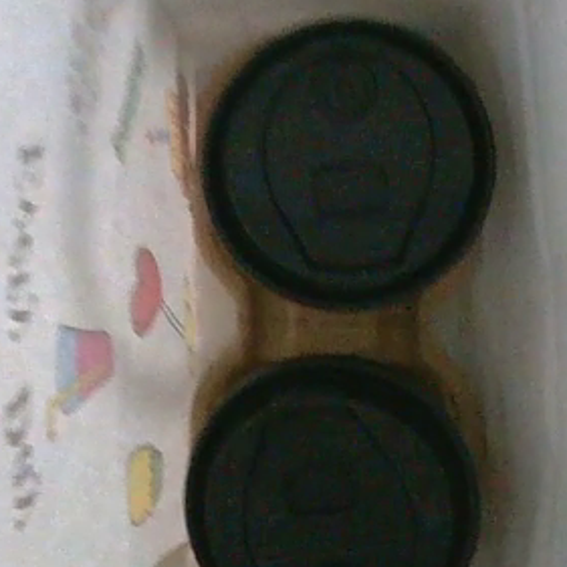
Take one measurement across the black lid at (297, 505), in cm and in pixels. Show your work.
Physical span ≈ 8.3 cm
Edge pixels: (186, 505), (479, 505)
Span in the image = 479 - 186 = 293 px
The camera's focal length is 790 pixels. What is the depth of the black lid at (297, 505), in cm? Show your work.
Distance from the camera = focal length × physical span / span in the image = 790 × 8.3 / 293 = 22.4 cm
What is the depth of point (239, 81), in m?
0.229
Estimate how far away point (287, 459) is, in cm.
22.6
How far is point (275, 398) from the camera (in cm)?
23.0
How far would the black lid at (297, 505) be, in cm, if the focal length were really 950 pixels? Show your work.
Distance from the camera = focal length × physical span / span in the image = 950 × 8.3 / 293 = 26.9 cm
